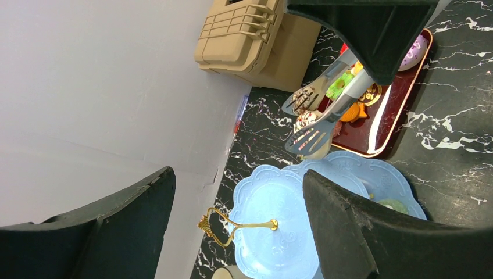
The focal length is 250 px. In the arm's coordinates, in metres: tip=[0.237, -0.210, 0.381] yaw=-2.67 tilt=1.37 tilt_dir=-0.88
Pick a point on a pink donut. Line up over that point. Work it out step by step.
Pink donut: pixel (415, 55)
Spot straight below the gripper: (417, 215)
Gap right in the image ≈ 0.064 m
Gap up in the image ≈ 0.249 m
Image right, in the arm's axes = (cos(yaw), sin(yaw)) = (cos(-2.67), sin(-2.67)) = (-0.891, -0.454)
Image up, in the arm's axes = (-sin(yaw), cos(yaw)) = (0.454, -0.891)
Move = gap right * image right + gap up * image up = 0.064 * (-0.891, -0.454) + 0.249 * (0.454, -0.891) = (0.056, -0.251) m
Target = tip + move = (0.237, -0.210) + (0.056, -0.251) = (0.293, -0.461) m
Distance to move = sqrt(0.056^2 + (-0.251)^2) = 0.257 m
Lined up to begin with (within 0.02 m)? 0.257 >= 0.02, so no
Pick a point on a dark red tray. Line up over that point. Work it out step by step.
Dark red tray: pixel (353, 140)
Spot straight below the gripper: (417, 215)
Gap right in the image ≈ -0.074 m
Gap up in the image ≈ 0.146 m
Image right, in the arm's axes = (cos(yaw), sin(yaw)) = (cos(-2.67), sin(-2.67)) = (-0.891, -0.454)
Image up, in the arm's axes = (-sin(yaw), cos(yaw)) = (0.454, -0.891)
Move = gap right * image right + gap up * image up = -0.074 * (-0.891, -0.454) + 0.146 * (0.454, -0.891) = (0.132, -0.096) m
Target = tip + move = (0.237, -0.210) + (0.132, -0.096) = (0.369, -0.306) m
Distance to move = sqrt(0.132^2 + (-0.096)^2) = 0.163 m
Lined up to begin with (within 0.02 m)? 0.163 >= 0.02, so no
